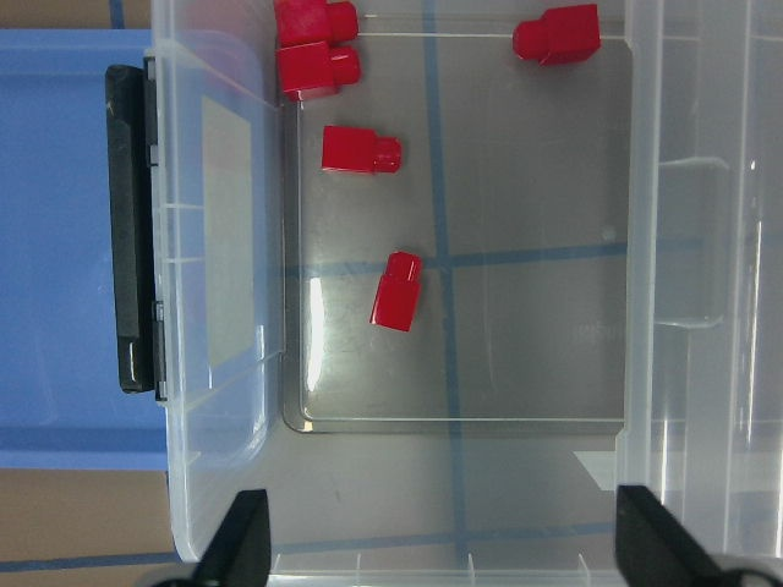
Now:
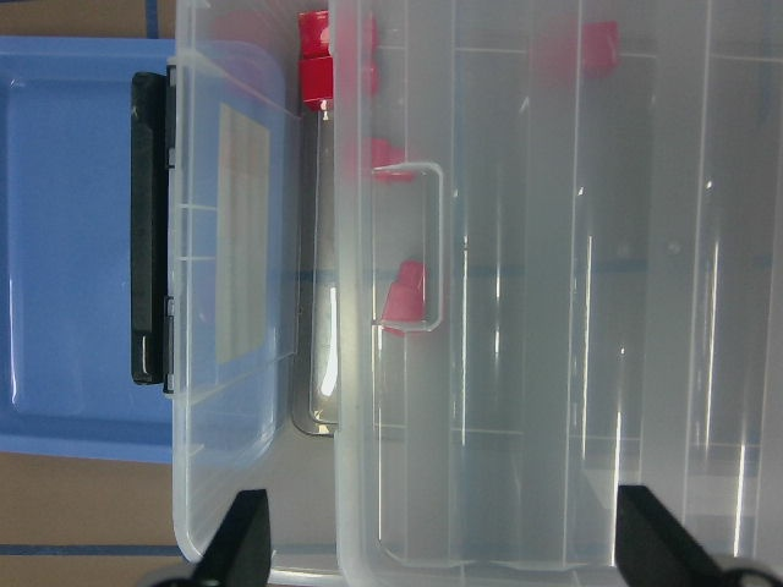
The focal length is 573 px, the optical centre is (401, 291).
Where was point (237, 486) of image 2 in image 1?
[236, 487]
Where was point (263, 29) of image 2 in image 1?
[239, 18]
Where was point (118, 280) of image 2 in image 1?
[93, 284]
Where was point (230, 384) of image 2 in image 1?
[223, 387]
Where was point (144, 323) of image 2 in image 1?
[131, 329]
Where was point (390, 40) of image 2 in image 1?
[369, 27]
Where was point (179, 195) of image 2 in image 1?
[164, 194]
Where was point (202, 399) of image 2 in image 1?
[197, 404]
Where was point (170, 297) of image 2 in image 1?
[159, 302]
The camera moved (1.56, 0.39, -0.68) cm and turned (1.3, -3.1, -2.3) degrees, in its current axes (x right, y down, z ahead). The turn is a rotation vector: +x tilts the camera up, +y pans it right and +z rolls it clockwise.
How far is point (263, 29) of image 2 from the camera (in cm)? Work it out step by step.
Match in image 1: (239, 18)
Lens distortion: small
With the camera's turn undone = (239, 18) rotated by (-1.3, 3.1, 2.3) degrees = (284, 32)
Disparity in x = 284 - 263 = 21 px
Pixels from centre = 284 - 401 = -117 px
Depth = (focal length × move right - pixels from centre × move ahead) / disparity = (573 × 1.56 - (-117) × (-0.68)) / 21 = (893.88 - 79.56) / 21 = 814.32 / 21 = 38.8 cm
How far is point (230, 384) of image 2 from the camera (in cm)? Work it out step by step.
Match in image 1: (223, 387)
Lens distortion: small
With the camera's turn undone = (223, 387) rotated by (-1.3, 3.1, 2.3) degrees = (252, 392)
Disparity in x = 252 - 230 = 22 px
Pixels from centre = 252 - 401 = -149 px
Depth = (focal length × move right - pixels from centre × move ahead) / disparity = (573 × 1.56 - (-149) × (-0.68)) / 22 = (893.88 - 101.32) / 22 = 792.56 / 22 = 36.0 cm
